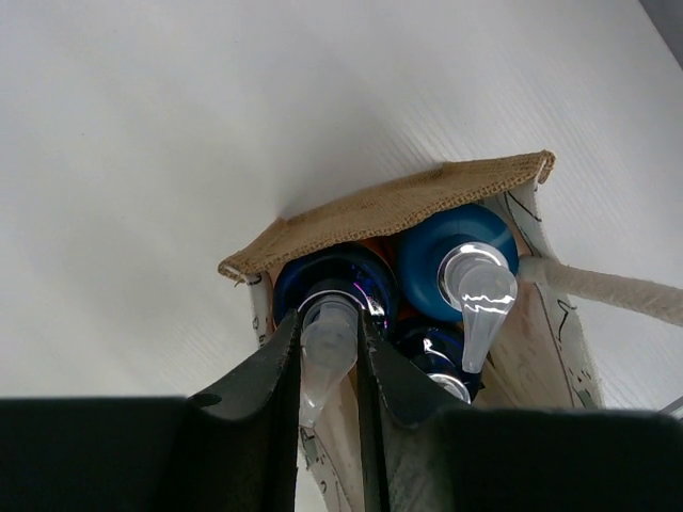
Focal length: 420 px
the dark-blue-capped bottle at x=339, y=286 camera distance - 0.162 m.
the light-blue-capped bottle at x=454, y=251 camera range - 0.161 m.
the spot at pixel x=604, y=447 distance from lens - 0.032 m.
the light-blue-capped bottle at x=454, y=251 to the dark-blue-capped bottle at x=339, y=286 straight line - 0.046 m.
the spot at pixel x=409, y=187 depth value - 0.288 m.
